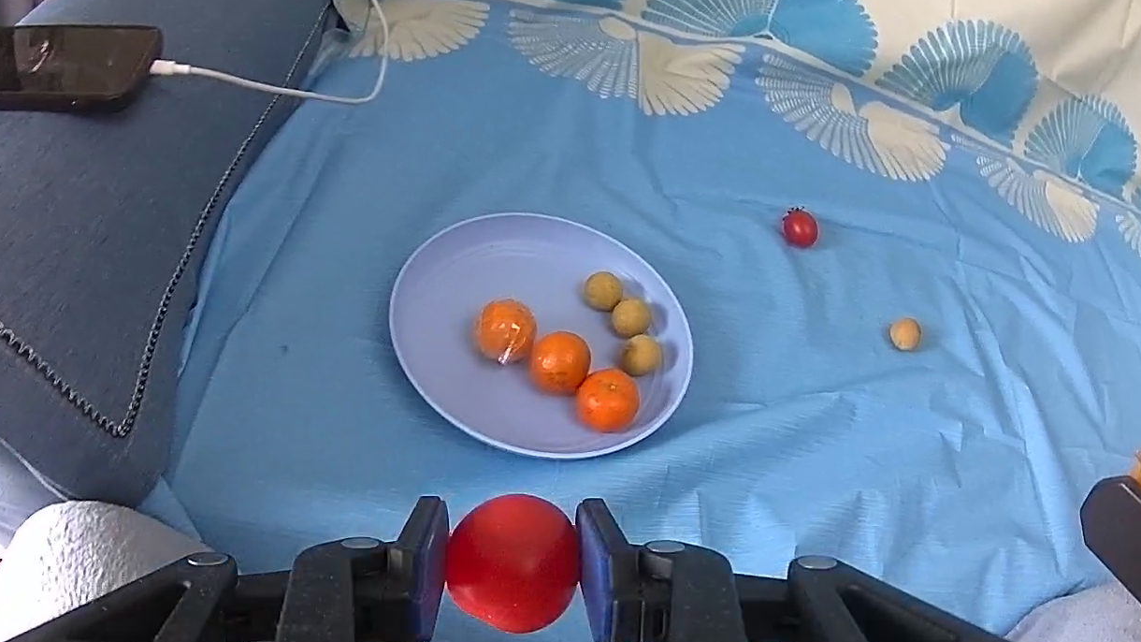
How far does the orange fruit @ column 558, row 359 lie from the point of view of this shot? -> 411 mm
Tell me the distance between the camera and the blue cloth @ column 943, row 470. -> 431 mm
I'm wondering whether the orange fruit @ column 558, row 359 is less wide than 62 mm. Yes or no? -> Yes
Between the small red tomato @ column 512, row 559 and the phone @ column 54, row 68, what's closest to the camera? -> The small red tomato
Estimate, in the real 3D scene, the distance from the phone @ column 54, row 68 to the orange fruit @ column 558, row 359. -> 345 mm
